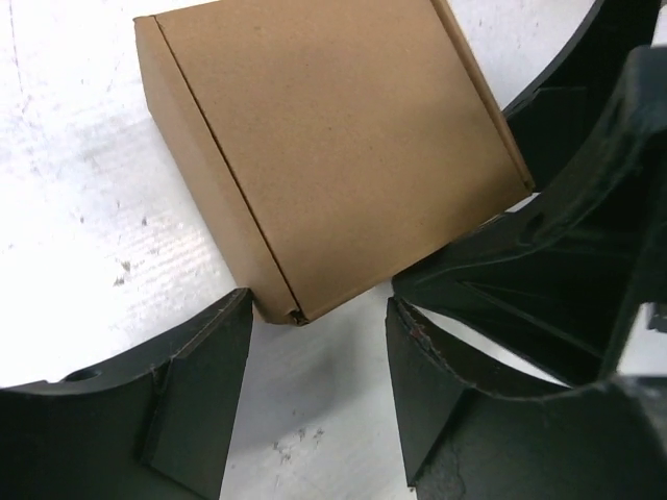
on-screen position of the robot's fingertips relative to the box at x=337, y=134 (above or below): below
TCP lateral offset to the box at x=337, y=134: right 0.6 cm
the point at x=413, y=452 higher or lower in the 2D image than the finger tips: lower
